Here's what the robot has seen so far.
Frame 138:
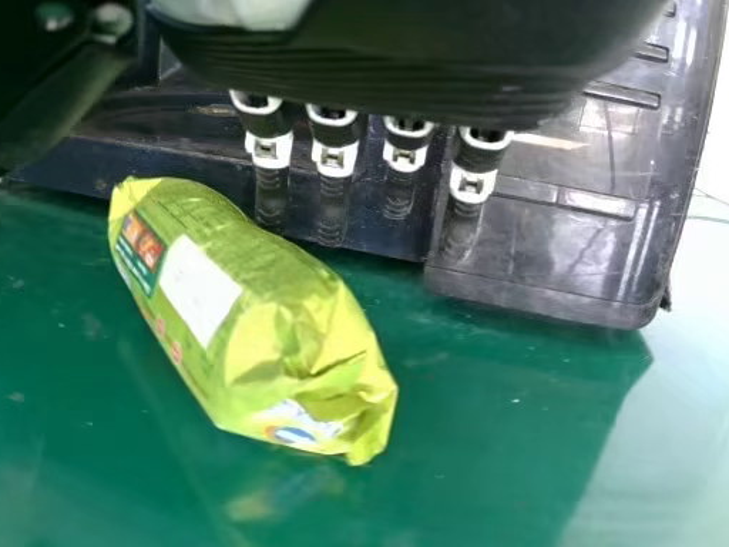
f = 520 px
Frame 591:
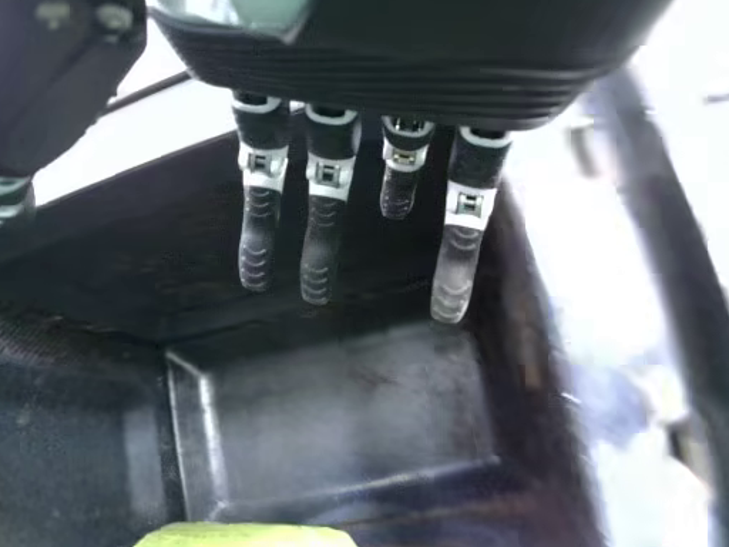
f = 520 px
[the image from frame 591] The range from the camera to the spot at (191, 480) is 44.9 centimetres.
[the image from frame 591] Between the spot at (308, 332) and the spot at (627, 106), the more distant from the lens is the spot at (308, 332).
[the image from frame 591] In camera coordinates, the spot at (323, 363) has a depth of 47.9 centimetres.
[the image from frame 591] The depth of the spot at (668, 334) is 12.9 centimetres.
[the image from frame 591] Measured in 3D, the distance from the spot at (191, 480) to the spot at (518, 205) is 42.0 centimetres.
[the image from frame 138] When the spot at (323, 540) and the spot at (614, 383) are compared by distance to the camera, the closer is the spot at (323, 540).
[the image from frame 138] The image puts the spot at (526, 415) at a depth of 17.0 centimetres.
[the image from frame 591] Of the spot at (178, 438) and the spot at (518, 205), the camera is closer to the spot at (518, 205).
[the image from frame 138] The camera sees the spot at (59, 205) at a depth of 29.4 centimetres.
